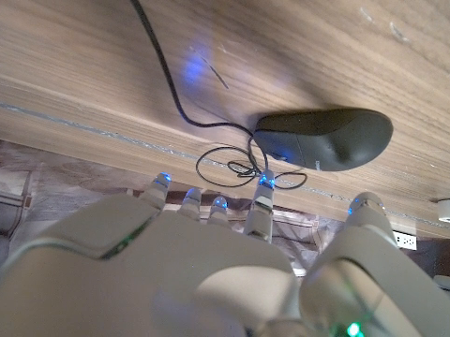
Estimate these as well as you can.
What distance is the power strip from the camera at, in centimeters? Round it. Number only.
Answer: 74
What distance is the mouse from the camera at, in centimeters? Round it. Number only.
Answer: 15
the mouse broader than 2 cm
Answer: Yes.
